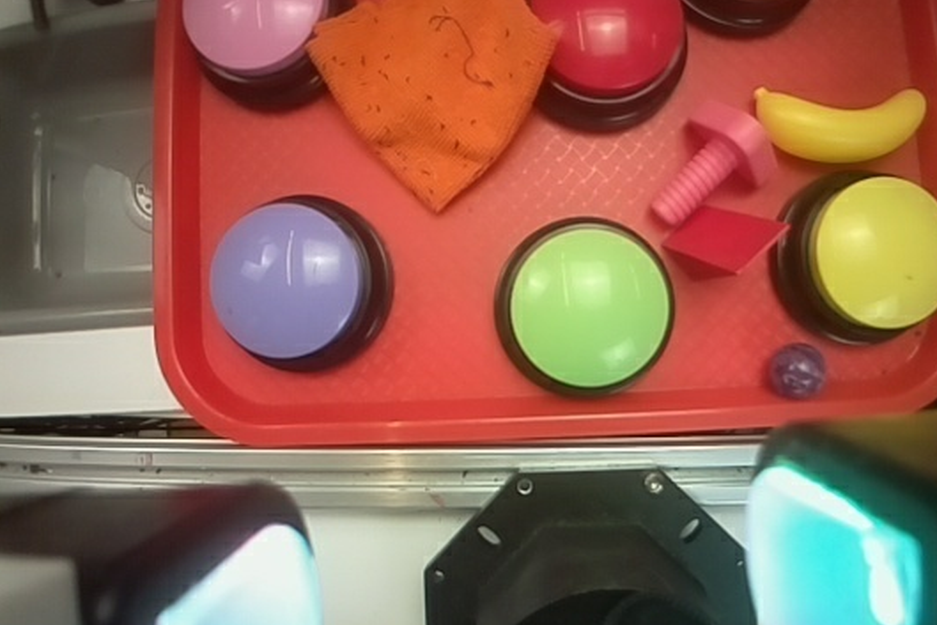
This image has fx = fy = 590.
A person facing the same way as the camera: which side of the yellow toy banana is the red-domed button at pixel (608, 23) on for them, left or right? left
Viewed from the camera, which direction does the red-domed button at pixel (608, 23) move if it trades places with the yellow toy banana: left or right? right
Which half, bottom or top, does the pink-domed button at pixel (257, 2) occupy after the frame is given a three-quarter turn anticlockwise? top
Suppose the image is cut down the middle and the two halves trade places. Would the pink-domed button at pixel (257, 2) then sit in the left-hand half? no
